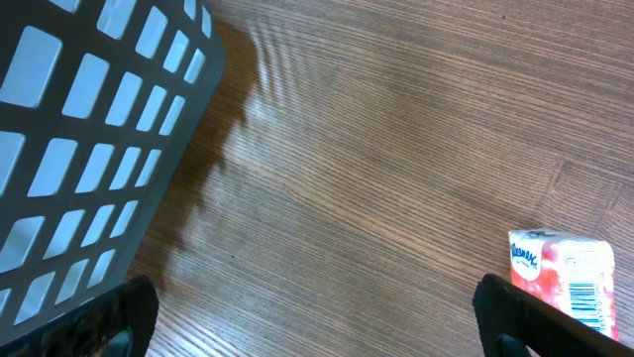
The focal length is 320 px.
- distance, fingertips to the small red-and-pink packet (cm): 14.3
